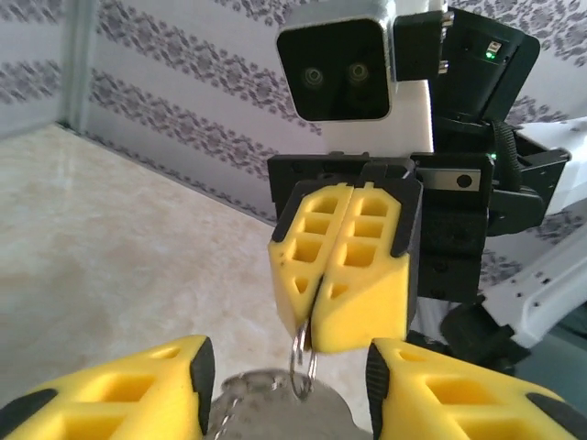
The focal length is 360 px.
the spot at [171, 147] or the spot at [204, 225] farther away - the spot at [171, 147]
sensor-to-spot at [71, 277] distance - 0.419 m
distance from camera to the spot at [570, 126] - 0.279 m
